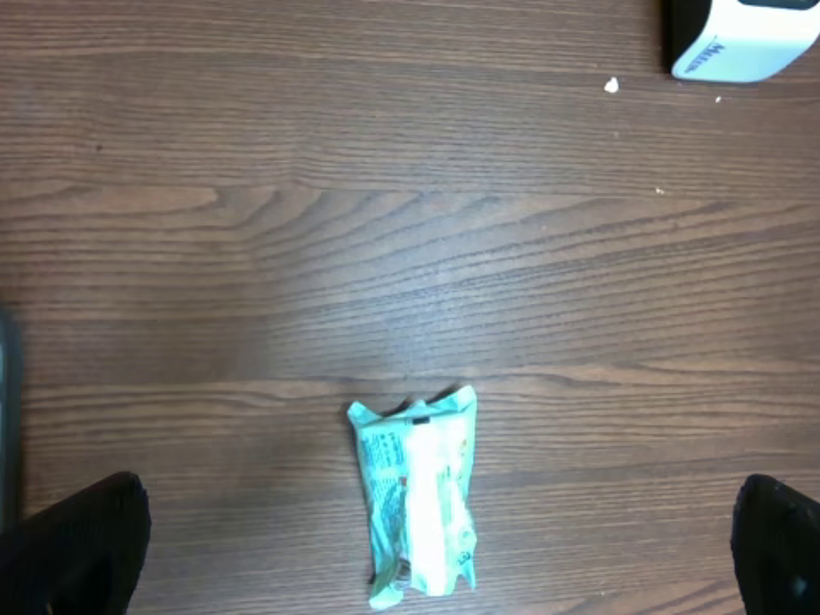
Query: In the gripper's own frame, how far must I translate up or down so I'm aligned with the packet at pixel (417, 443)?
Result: Down 14.5 centimetres.
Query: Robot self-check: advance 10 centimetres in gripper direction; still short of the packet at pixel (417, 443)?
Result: Yep.
